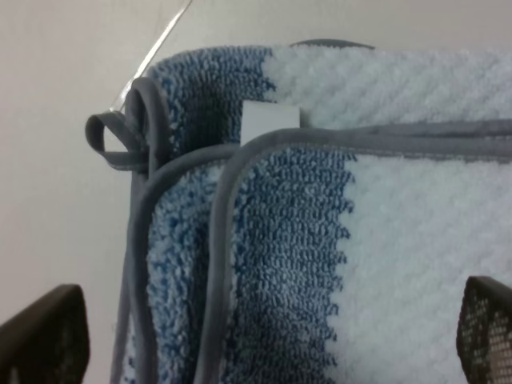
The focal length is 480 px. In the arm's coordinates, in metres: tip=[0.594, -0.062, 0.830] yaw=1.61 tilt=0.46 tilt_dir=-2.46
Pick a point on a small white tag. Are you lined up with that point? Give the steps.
Small white tag: at (262, 118)
Where the gripper would land: (307, 281)
Error right in the picture ≈ -0.018 m
Error up in the picture ≈ 0.057 m
Picture right, in the arm's axes = (cos(yaw), sin(yaw)) = (cos(1.61), sin(1.61)) = (-0.039, 0.999)
Picture up, in the arm's axes = (-sin(yaw), cos(yaw)) = (-0.999, -0.039)
Move = error right × picture right + error up × picture up = -0.018 × (-0.039, 0.999) + 0.057 × (-0.999, -0.039) = (-0.056, -0.020) m
Target = tip + move = (0.594, -0.062) + (-0.056, -0.020) = (0.538, -0.082) m
Distance to move = √((-0.056)² + (-0.020)²) = 0.059 m
Lined up (within 0.02 m)? 0.059 ≥ 0.02, so no
